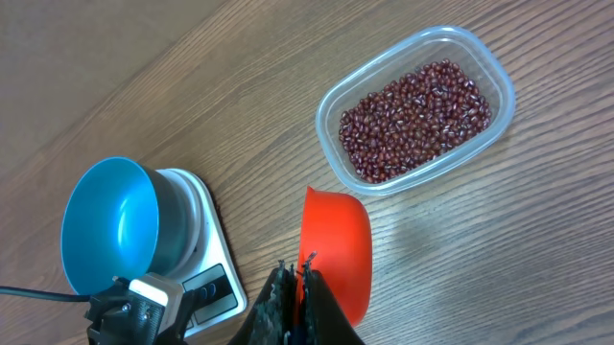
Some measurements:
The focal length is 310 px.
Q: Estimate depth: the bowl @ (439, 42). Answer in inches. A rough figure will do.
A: 11 in.
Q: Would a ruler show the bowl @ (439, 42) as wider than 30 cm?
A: No.
